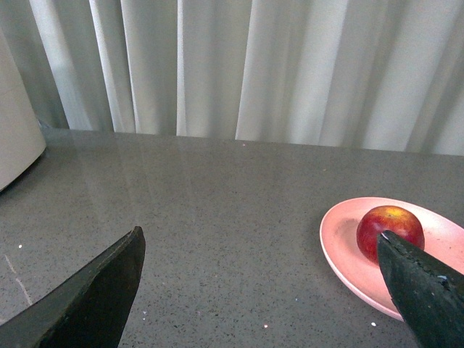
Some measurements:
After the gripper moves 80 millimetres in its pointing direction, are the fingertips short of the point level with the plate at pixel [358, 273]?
yes
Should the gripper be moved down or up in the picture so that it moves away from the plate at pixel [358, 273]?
up
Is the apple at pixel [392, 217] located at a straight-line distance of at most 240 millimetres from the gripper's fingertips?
no
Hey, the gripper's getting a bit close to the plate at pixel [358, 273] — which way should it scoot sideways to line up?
right
